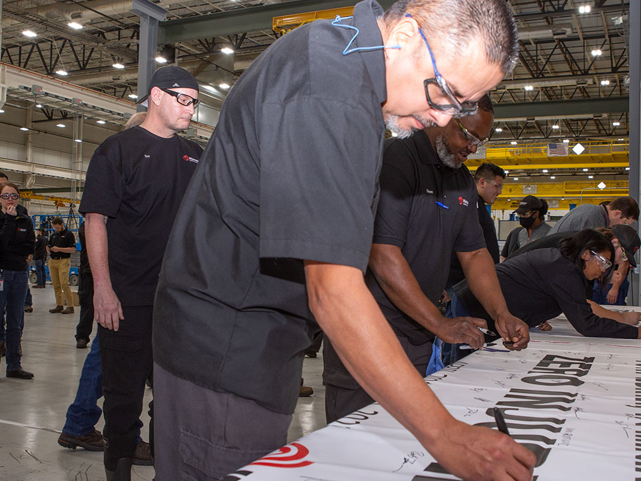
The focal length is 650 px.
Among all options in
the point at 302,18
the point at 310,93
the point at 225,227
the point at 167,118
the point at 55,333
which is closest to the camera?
the point at 310,93

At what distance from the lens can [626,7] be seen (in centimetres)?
1106

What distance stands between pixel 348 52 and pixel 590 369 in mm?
1573

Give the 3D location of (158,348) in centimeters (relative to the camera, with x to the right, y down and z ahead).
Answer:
(-29, 19, 115)

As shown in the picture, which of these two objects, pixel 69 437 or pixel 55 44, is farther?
pixel 55 44

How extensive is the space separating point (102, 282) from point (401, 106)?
1.62 metres

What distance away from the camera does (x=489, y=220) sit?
4.48m

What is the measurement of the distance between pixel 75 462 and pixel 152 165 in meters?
1.51

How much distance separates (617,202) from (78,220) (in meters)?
13.3

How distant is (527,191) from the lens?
24.5m

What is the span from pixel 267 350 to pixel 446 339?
1021mm

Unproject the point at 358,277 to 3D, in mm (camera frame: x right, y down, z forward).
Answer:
(49, 48, 853)

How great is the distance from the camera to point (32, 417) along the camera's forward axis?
145 inches

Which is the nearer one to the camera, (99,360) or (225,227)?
(225,227)

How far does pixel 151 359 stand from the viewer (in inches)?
92.3

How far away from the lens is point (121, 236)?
7.65ft

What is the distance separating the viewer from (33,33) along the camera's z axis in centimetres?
1321

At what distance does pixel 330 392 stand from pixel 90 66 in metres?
18.6

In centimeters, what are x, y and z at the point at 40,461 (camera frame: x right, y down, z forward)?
(-128, 101, 294)

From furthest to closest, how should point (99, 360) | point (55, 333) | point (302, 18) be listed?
point (302, 18) → point (55, 333) → point (99, 360)

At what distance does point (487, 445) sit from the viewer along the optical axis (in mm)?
849

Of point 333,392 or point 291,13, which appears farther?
point 291,13

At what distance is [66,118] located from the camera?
2256cm
